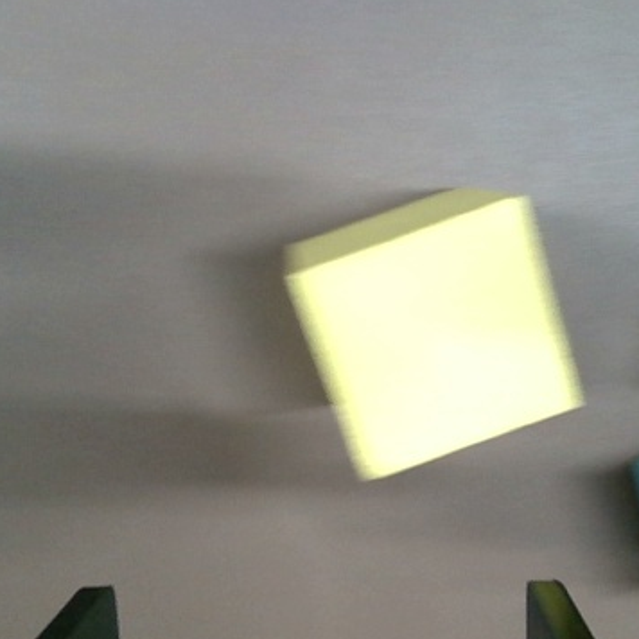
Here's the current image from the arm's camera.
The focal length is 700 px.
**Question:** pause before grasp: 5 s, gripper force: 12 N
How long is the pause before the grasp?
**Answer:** 5 seconds

**Question:** how far left or right do the fingers have to go to be in line with the yellow block near (437, 329)
Answer in millimeters. Tell me briefly.
**Answer:** Should be 28 millimeters right.

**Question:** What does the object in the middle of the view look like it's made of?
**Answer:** It looks like smooth painted wood or plastic, though the blur makes it hard to say which.

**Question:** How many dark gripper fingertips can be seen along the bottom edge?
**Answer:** Two

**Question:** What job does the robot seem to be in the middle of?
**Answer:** Probably picking up a block

